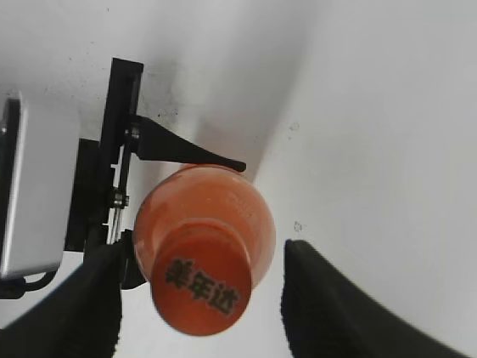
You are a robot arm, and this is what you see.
What distance is the cap from the robot's fingertips? Answer missing if you can't see it.
Answer:
0.014 m
